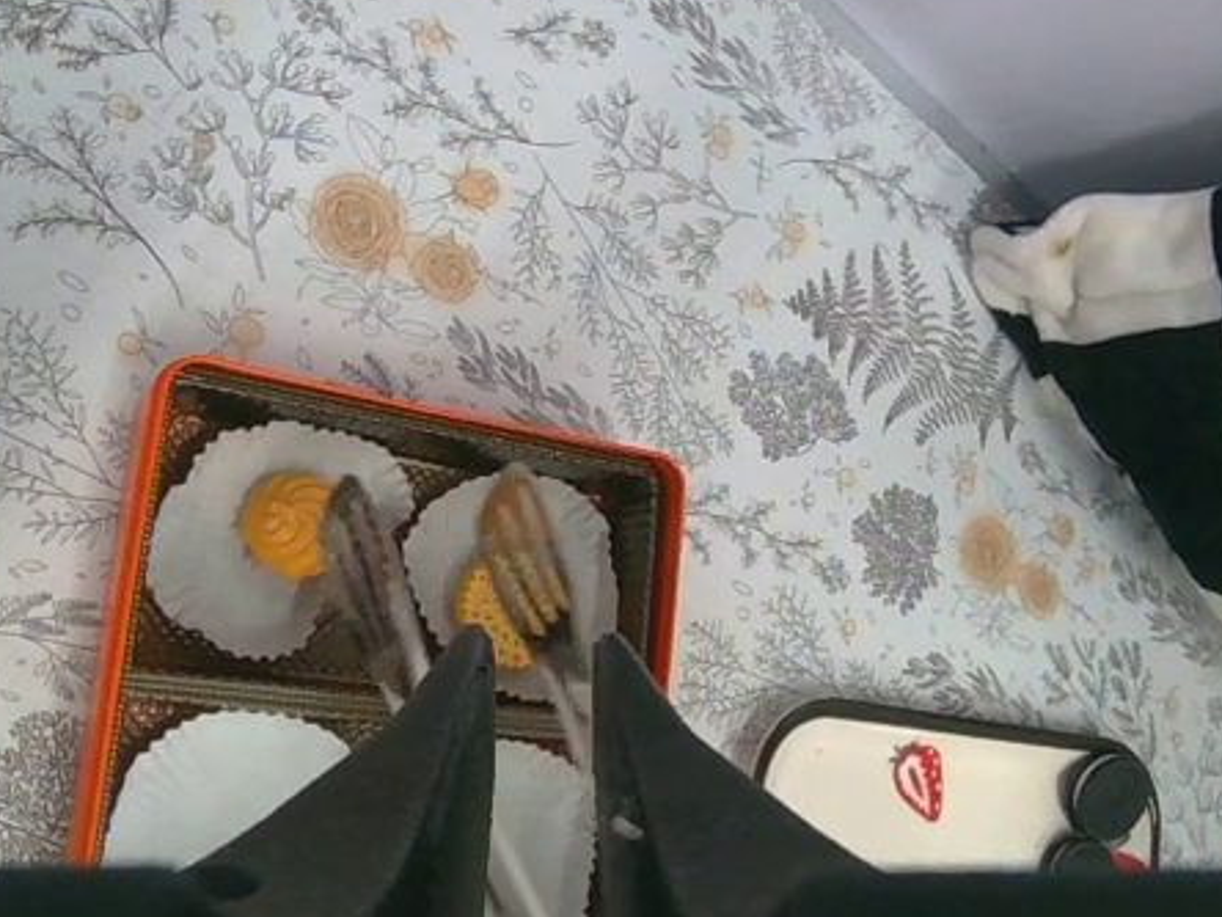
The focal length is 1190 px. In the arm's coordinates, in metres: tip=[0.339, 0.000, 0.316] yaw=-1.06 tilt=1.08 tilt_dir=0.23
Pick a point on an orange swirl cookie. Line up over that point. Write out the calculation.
Orange swirl cookie: pixel (279, 521)
Spot straight below the gripper: (166, 655)
Offset right in the picture ≈ 0.035 m
Offset up in the picture ≈ 0.048 m
Picture right, in the arm's axes = (cos(yaw), sin(yaw)) = (cos(-1.06), sin(-1.06)) = (0.489, -0.872)
Picture up, in the arm's axes = (-sin(yaw), cos(yaw)) = (0.872, 0.489)
Move = offset right · picture right + offset up · picture up = 0.035 · (0.489, -0.872) + 0.048 · (0.872, 0.489) = (0.059, -0.007) m
New position = tip + move = (0.339, 0.000) + (0.059, -0.007) = (0.398, -0.007) m
Distance to move = √(0.059² + (-0.007)²) = 0.059 m
Lined up before the move (within 0.02 m)? 0.059 ≥ 0.02, so no
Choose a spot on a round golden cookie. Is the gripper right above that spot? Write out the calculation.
Round golden cookie: pixel (474, 596)
Spot straight below the gripper: (166, 655)
Offset right in the picture ≈ 0.114 m
Offset up in the picture ≈ 0.023 m
Picture right, in the arm's axes = (cos(yaw), sin(yaw)) = (cos(-1.06), sin(-1.06)) = (0.489, -0.872)
Picture up, in the arm's axes = (-sin(yaw), cos(yaw)) = (0.872, 0.489)
Move = offset right · picture right + offset up · picture up = 0.114 · (0.489, -0.872) + 0.023 · (0.872, 0.489) = (0.076, -0.088) m
New position = tip + move = (0.339, 0.000) + (0.076, -0.088) = (0.415, -0.088) m
Distance to move = √(0.076² + (-0.088)²) = 0.116 m
Lined up (within 0.02 m)? 0.116 ≥ 0.02, so no
